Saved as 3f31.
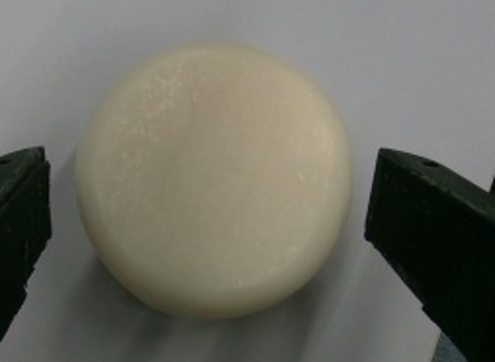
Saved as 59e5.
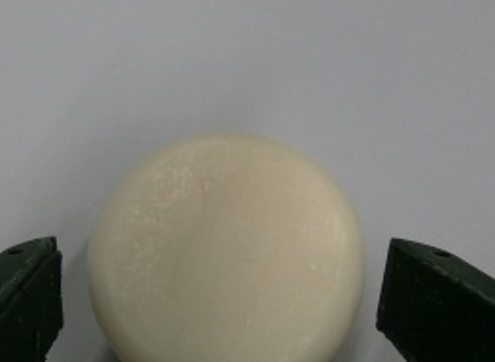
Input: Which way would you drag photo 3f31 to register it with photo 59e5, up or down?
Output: down
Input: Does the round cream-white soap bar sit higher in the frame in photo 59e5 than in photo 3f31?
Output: no
